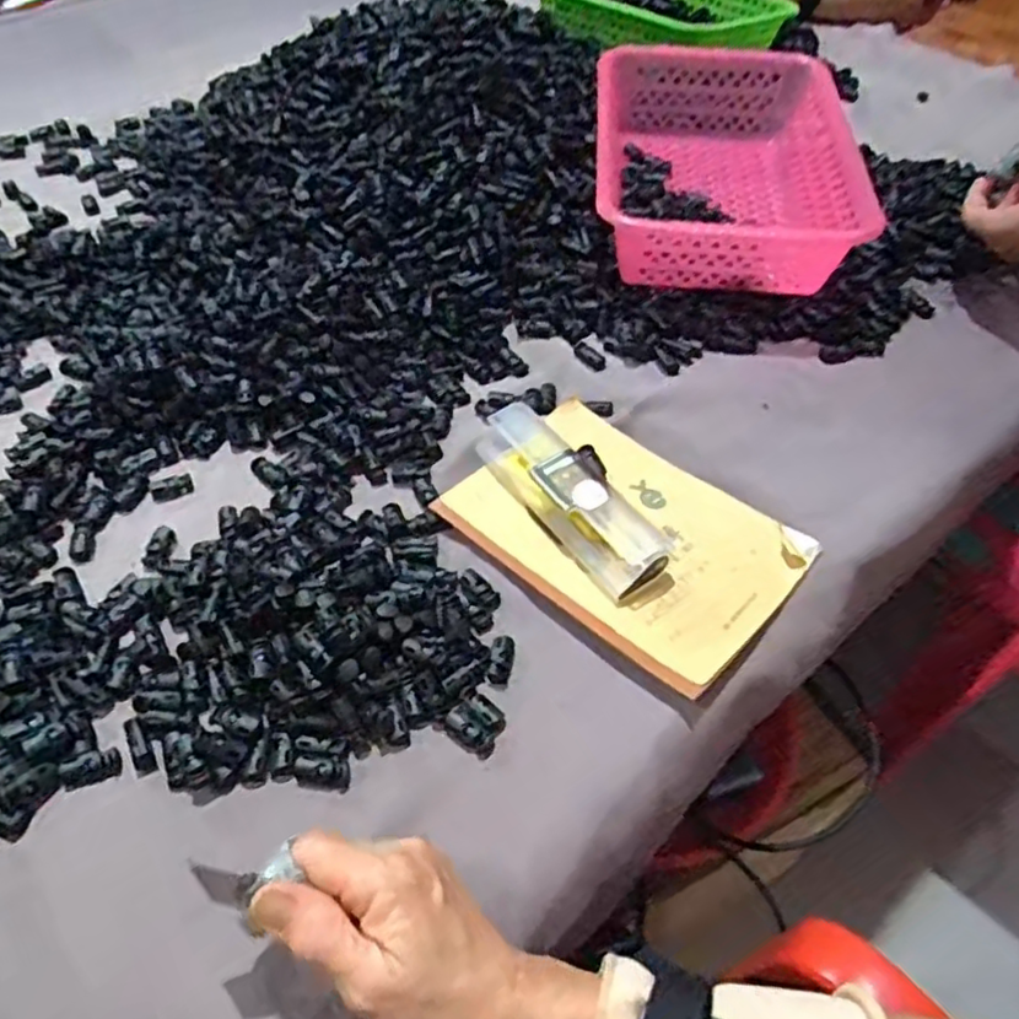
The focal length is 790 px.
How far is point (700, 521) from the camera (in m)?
0.511
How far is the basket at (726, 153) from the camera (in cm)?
70.9
